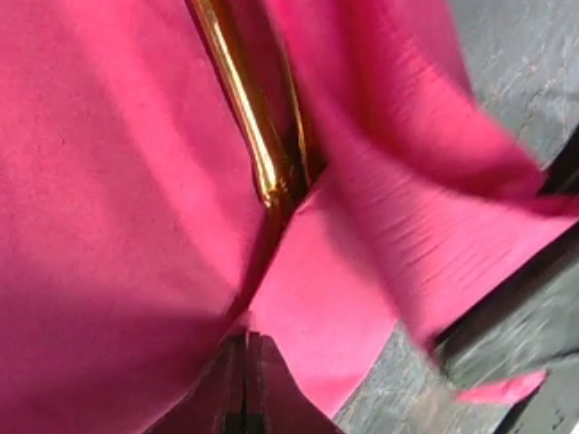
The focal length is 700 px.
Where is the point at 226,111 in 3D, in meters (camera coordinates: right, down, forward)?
(-0.011, -0.018, 0.122)

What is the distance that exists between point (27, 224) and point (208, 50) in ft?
0.130

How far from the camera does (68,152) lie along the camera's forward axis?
0.100 meters

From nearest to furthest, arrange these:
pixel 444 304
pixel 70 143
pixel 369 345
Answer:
pixel 70 143
pixel 444 304
pixel 369 345

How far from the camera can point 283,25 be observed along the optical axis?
0.378ft

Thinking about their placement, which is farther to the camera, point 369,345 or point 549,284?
point 369,345

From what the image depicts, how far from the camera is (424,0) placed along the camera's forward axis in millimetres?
146

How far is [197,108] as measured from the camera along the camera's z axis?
116 mm

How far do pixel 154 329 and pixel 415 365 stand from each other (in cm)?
12.8

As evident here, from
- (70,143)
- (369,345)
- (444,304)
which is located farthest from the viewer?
(369,345)

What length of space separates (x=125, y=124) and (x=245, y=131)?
0.025 metres

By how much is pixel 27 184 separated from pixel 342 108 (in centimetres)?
5.1

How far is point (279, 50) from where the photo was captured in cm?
12.3

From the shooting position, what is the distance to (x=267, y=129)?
12.6 cm

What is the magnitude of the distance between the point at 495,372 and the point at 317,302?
0.144ft

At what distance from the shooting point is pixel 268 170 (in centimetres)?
13.1

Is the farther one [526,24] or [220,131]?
[526,24]

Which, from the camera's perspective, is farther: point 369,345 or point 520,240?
point 369,345

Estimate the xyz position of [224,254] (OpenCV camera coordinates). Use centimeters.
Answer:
(-1.3, 0.7, 13.3)

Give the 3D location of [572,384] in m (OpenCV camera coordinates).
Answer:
(0.165, 0.098, 0.411)

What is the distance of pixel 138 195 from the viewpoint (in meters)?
0.113

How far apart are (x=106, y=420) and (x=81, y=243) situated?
0.038m

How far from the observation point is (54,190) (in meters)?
0.101
